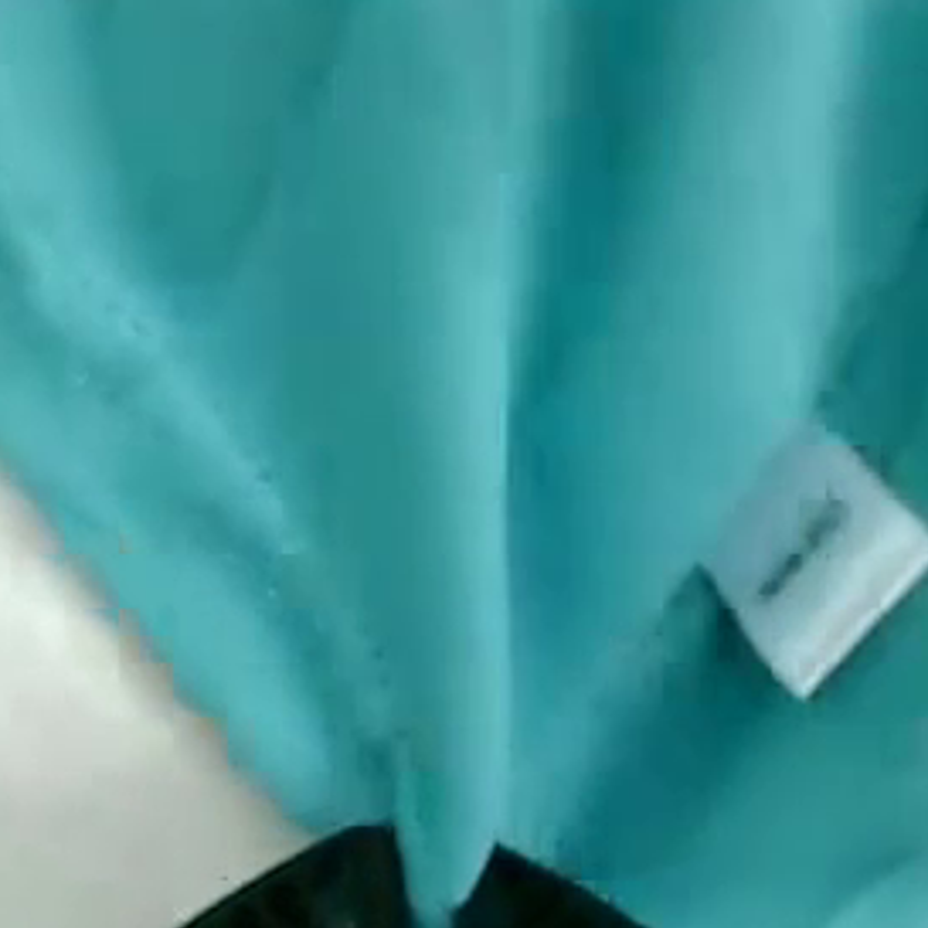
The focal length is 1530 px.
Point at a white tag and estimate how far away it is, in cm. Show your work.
Position in the image: (824, 562)
Endpoints: (738, 629), (883, 485)
Apparent span = √((883 - 738)² + (629 - 485)²) = 204 px
True span ≈ 1.7 cm
Distance from the camera = focal length · true span / apparent span = 1530 · 1.7 / 204 = 12.8 cm
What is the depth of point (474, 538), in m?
0.131
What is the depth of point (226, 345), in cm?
13.0
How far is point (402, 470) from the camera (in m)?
0.129
